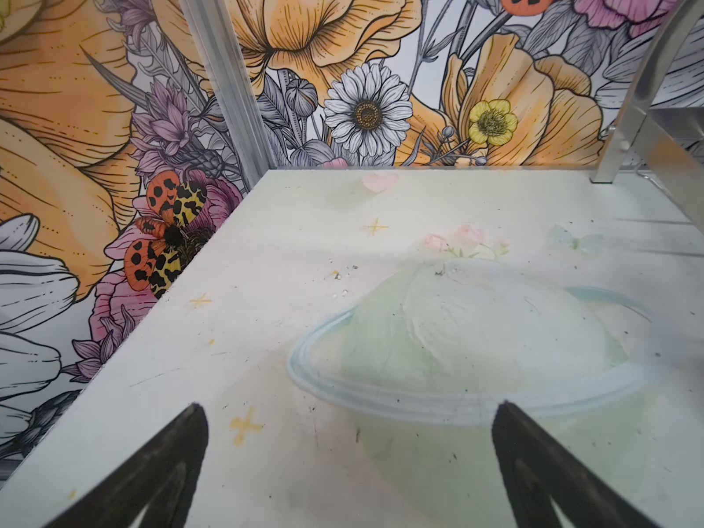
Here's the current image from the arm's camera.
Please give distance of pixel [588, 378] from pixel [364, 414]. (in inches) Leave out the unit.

5.9

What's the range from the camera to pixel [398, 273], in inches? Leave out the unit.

11.2

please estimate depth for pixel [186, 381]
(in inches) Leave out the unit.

9.4

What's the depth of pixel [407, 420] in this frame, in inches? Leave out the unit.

7.8

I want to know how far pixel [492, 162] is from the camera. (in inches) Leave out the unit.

16.6

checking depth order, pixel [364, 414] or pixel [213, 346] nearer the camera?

pixel [364, 414]

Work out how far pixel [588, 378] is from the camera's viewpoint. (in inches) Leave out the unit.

7.8

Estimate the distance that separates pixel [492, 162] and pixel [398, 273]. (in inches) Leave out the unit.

10.0

